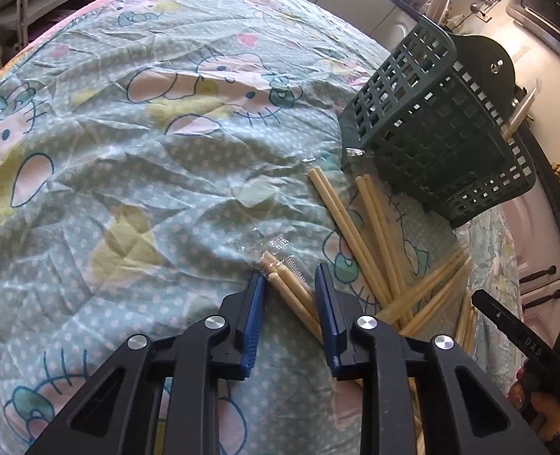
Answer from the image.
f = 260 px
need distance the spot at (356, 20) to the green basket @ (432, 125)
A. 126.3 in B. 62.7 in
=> B
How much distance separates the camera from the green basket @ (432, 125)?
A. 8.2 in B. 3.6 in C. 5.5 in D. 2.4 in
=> C
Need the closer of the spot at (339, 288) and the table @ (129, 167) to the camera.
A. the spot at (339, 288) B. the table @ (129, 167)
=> B
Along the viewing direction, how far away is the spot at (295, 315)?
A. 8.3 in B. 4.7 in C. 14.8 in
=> B
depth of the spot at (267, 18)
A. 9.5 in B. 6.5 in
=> A
